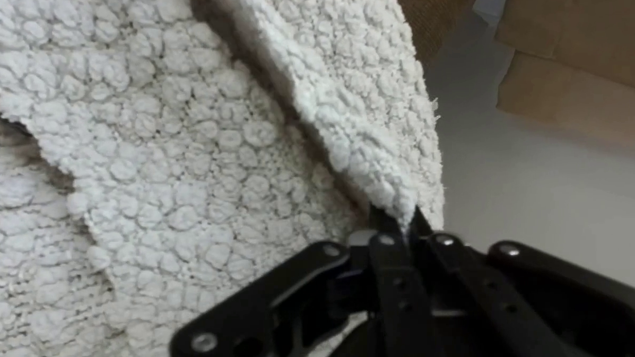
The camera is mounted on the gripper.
**I'd like the distance from the camera to the point at (222, 12). A rough figure will do.**
16 centimetres.

**I'd like the distance from the camera to the point at (540, 118). A rough figure will do.**
50 centimetres.

**I'd like the distance from the camera to the point at (185, 198). A rough figure will do.**
16 centimetres.

**I'd like the distance from the camera to the point at (558, 264). A rough figure will do.**
11 centimetres.

**I'd like the distance from the camera to the point at (74, 320). A rough figure will do.**
14 centimetres.

**I'd like the distance from the camera to the point at (633, 248). A rough figure will do.**
53 centimetres.

**Between the point at (540, 118) and the point at (222, 12), what's the distance? A rough figure will do.**
47 centimetres.

